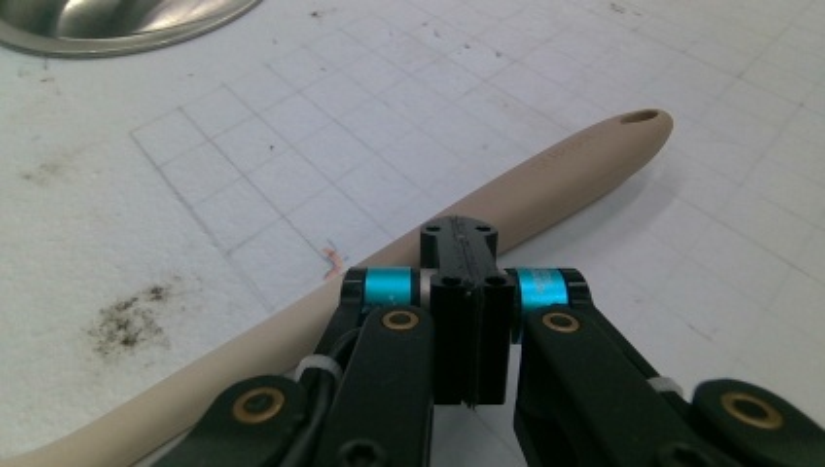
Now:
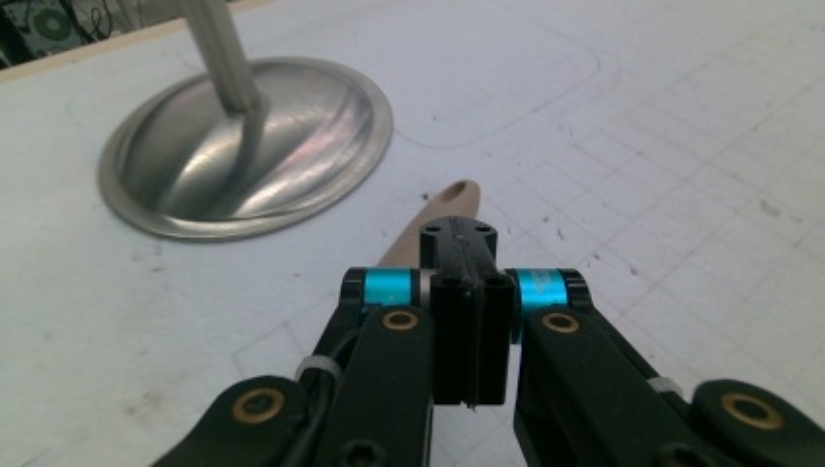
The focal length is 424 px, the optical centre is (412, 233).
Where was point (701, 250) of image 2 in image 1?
[562, 37]
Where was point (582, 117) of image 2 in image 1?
out of view
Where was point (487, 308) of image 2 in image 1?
on the gripper
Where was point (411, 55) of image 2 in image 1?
out of view
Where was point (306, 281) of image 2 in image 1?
[205, 79]
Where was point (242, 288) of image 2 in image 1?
[142, 89]
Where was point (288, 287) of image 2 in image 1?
[188, 84]
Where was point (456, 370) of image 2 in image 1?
on the gripper
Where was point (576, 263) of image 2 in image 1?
[454, 51]
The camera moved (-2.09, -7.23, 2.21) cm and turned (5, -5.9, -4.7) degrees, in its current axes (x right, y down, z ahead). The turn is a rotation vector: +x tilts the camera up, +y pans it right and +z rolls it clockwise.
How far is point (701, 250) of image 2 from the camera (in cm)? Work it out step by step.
Same point in image 1: (562, 37)
Lens distortion: small
Without the rotation = (562, 37) rotated by (-5, 5.9, 4.7) degrees = (621, 87)
Shift in y = 87 - 250 = -163 px
Pixels from centre = 87 - 233 = -146 px
Depth = (focal length · move down - pixels from centre · move ahead) / shift = (424 · (-7.23) - (-146) · 2.21) / (-163) = (-3065.52 - (-322.66)) / (-163) = -2742.86 / (-163) = 16.8 cm
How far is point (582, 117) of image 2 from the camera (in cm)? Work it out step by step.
Same point in image 1: out of view, so can't triangulate
Estimated depth ≈ 22.3 cm
